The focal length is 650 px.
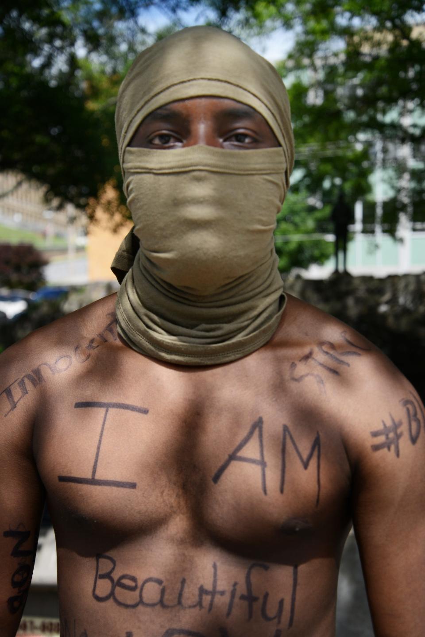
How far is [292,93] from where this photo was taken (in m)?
8.36

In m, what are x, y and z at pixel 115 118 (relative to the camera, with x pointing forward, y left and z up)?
(1.86, 0.28, 0.58)

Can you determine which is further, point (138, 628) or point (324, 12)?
point (324, 12)

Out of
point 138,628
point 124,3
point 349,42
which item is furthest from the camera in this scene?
point 349,42

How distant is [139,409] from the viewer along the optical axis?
1.65 m

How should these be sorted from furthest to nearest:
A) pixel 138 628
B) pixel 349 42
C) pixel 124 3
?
pixel 349 42 > pixel 124 3 > pixel 138 628

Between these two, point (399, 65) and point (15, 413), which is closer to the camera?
point (15, 413)

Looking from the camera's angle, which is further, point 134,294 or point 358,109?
point 358,109

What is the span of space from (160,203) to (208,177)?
134 mm

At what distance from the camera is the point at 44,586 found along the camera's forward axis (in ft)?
11.9

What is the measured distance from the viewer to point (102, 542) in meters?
1.57

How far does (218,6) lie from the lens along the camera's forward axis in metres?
5.39

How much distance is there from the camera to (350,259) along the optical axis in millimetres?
23438

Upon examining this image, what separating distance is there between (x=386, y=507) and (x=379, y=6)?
19.5 ft

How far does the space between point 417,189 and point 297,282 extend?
184cm

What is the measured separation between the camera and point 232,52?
1.64 m

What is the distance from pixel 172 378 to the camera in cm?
168

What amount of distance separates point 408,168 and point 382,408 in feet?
22.4

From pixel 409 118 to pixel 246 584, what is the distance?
7.14 metres

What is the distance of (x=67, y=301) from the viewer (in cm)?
824

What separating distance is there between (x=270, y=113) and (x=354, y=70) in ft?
20.9

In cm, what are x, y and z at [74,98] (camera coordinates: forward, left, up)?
(705, 150, 240)

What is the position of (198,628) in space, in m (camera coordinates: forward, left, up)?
(1.53, 0.03, -0.73)
